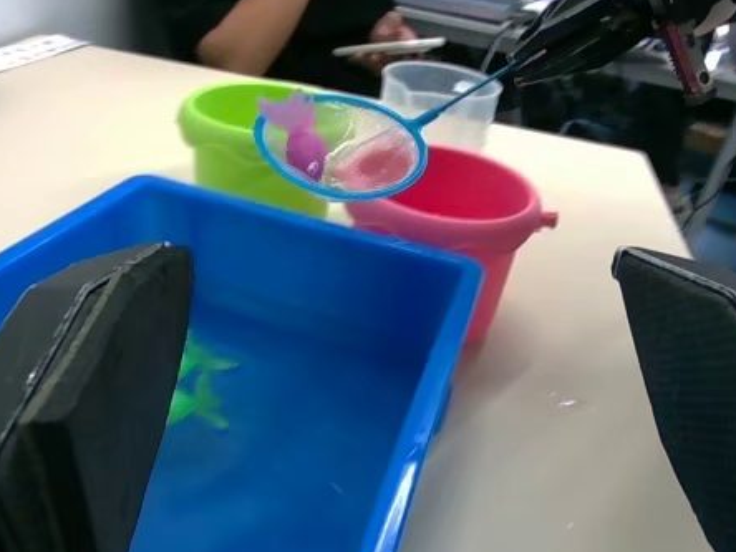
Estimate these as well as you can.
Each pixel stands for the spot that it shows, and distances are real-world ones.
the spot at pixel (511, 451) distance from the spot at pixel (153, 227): 23 cm
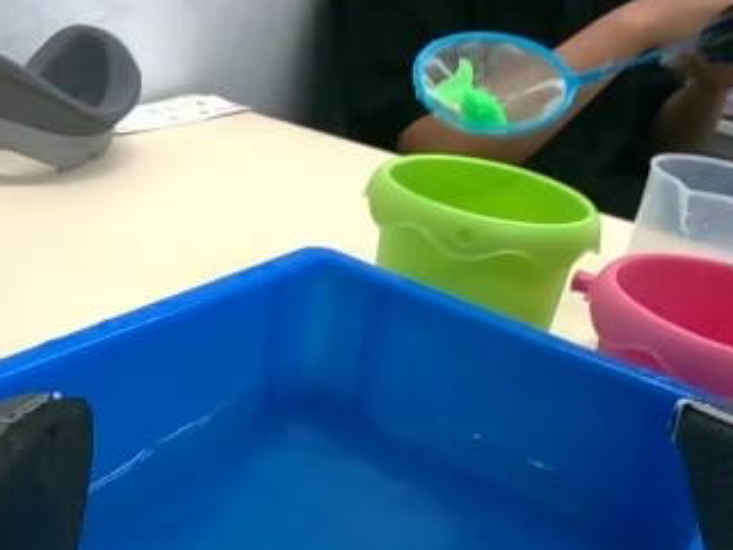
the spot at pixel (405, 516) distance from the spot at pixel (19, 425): 27 cm
